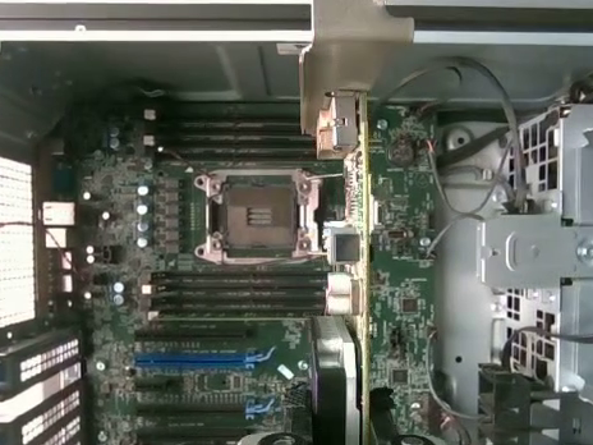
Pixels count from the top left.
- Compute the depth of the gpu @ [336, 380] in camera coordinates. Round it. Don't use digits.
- Thirteen centimetres.
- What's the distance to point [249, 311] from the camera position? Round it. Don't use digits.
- Forty centimetres.
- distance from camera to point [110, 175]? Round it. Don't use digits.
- Forty-one centimetres.
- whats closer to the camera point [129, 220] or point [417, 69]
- Point [417, 69].
